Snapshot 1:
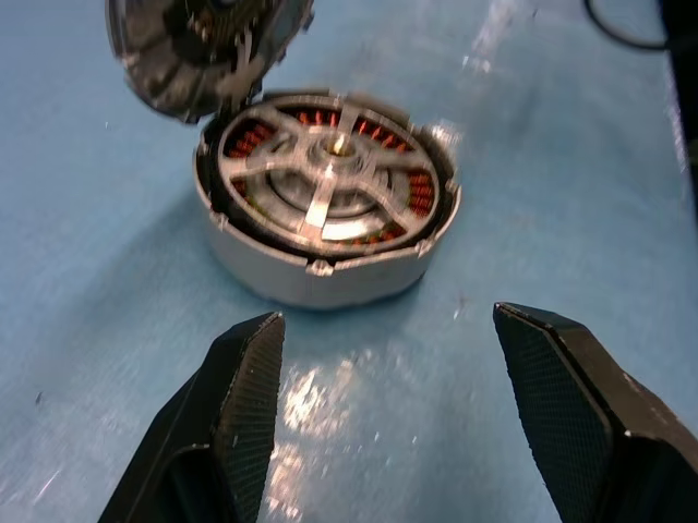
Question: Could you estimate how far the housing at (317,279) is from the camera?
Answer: 14.0 cm

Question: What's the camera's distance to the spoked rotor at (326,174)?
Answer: 15.6 cm

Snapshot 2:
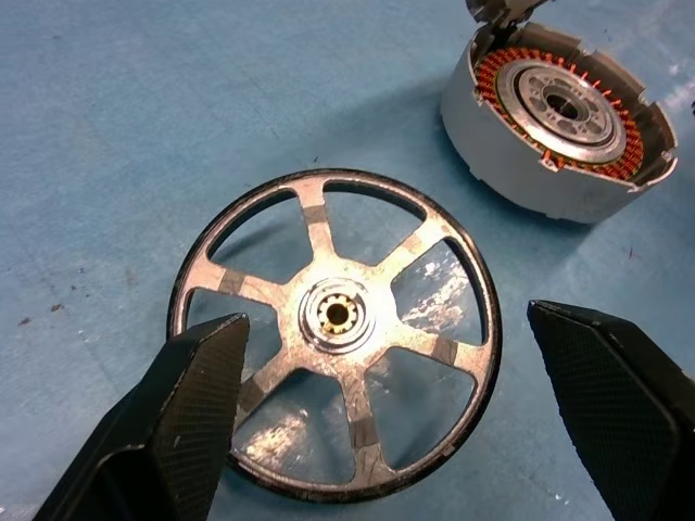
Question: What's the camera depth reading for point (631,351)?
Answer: 7.1 cm

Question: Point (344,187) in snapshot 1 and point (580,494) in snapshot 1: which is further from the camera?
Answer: point (344,187) in snapshot 1

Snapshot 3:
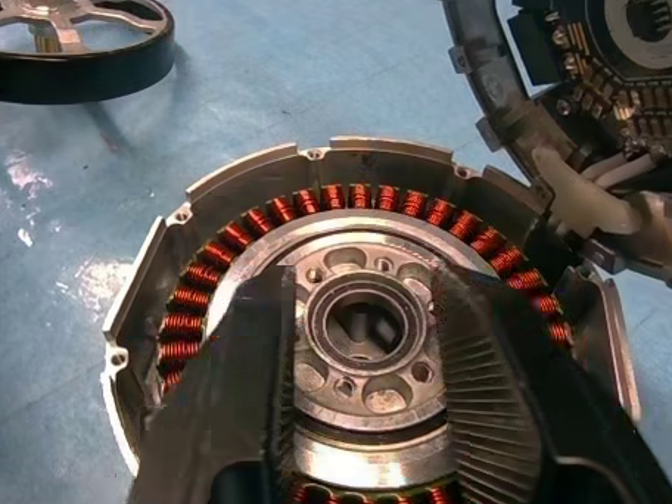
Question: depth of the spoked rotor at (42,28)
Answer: 17.6 cm

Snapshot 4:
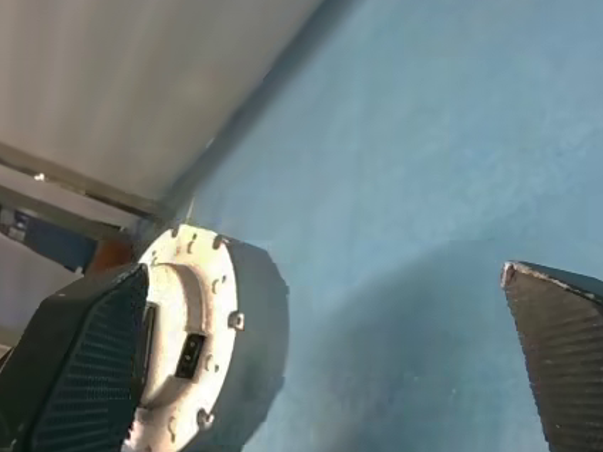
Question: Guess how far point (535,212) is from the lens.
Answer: 23.1 cm

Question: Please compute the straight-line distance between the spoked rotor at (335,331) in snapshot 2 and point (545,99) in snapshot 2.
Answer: 14.0 cm

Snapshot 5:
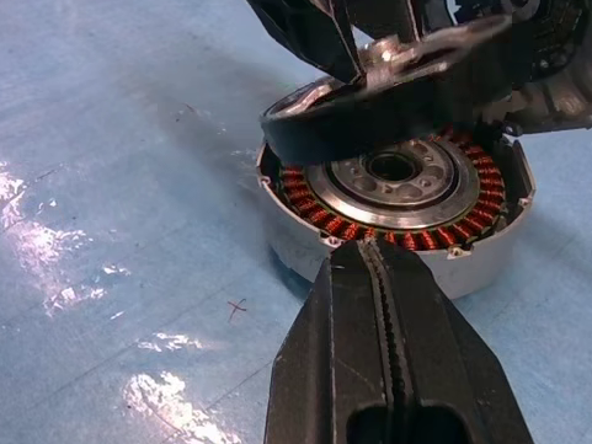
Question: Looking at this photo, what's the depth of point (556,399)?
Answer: 13.9 cm

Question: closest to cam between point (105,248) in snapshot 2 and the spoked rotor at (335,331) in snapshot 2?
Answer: the spoked rotor at (335,331) in snapshot 2

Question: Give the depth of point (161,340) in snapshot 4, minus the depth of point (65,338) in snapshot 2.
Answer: 5.9 cm

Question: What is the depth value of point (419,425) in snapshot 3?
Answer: 9.9 cm

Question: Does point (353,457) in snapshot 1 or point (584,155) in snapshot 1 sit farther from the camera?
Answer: point (584,155) in snapshot 1

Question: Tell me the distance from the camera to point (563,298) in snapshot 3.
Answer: 12.2 cm

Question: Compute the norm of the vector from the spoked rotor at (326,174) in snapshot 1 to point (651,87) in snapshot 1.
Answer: 30.6 cm

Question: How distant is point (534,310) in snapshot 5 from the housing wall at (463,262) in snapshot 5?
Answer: 3.9 cm

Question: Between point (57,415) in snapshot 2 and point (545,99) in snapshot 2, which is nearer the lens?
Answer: point (57,415) in snapshot 2

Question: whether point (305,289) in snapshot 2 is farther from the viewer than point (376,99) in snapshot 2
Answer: no

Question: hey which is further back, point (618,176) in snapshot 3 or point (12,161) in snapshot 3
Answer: point (12,161) in snapshot 3

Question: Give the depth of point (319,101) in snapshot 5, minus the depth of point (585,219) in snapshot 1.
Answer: -9.7 cm

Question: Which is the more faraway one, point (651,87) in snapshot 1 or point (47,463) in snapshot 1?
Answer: point (651,87) in snapshot 1

